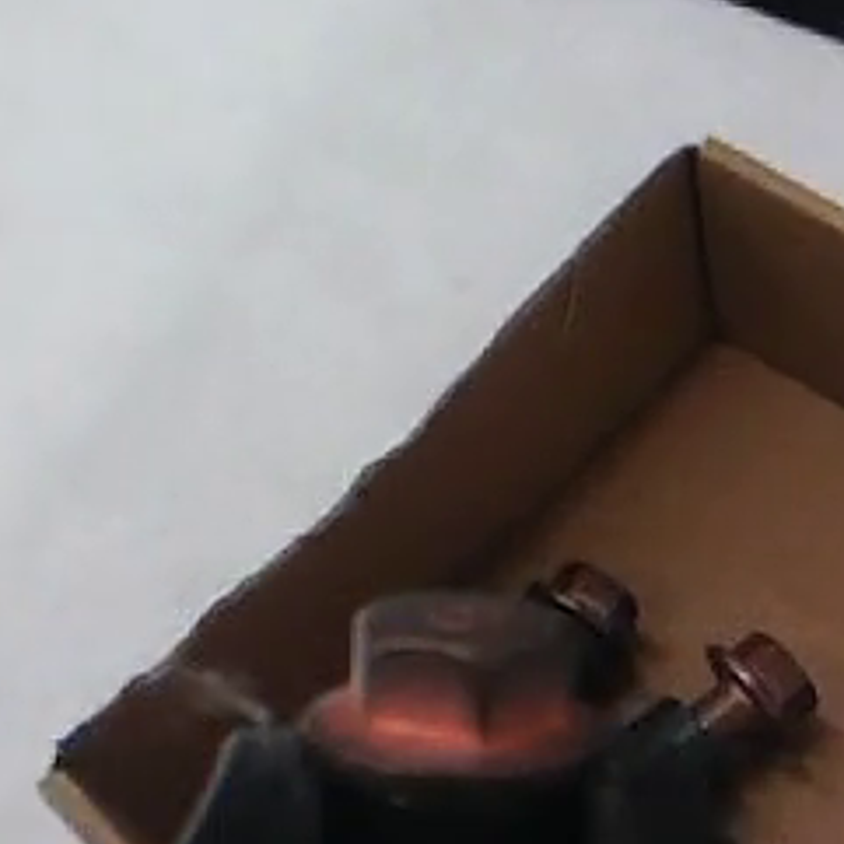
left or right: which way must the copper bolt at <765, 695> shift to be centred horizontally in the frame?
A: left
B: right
A
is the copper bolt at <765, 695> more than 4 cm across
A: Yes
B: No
B
